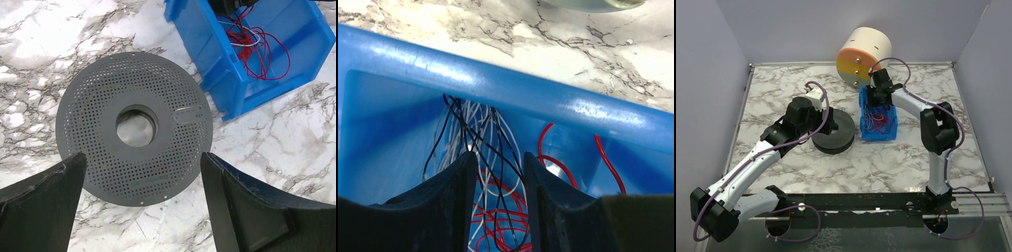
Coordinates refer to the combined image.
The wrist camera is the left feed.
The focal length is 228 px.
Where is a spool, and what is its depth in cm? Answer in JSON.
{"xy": [88, 115], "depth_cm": 28.2}
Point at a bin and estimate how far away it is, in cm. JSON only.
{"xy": [225, 78], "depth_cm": 30.0}
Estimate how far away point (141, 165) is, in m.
0.281
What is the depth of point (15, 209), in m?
0.071
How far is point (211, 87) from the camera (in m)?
0.344
